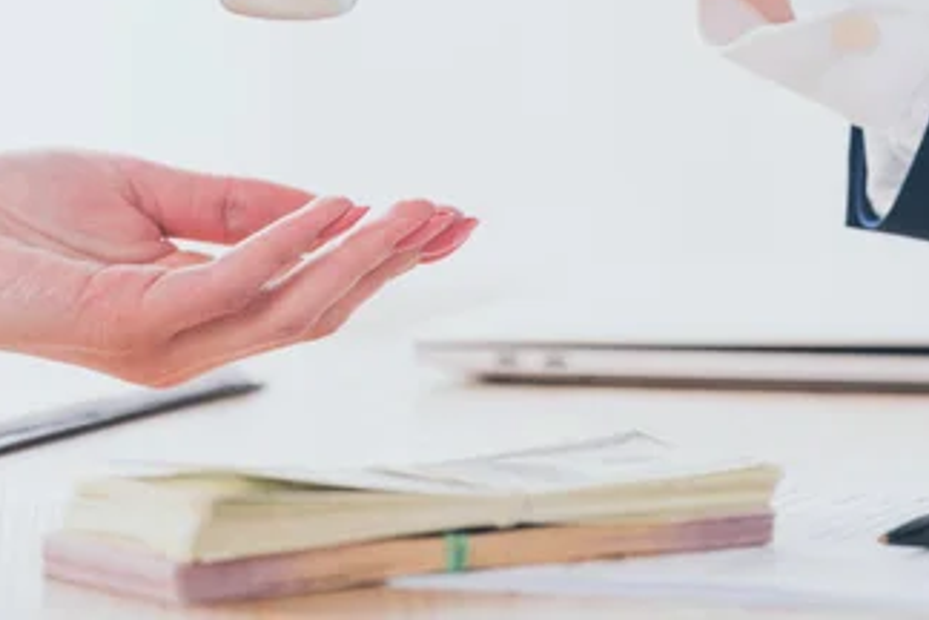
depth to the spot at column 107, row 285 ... 108 centimeters
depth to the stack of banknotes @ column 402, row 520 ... 94 centimeters
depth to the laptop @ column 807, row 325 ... 141 centimeters
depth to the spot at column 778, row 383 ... 140 centimeters
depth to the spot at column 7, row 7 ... 193 centimeters
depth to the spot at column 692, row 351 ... 141 centimeters
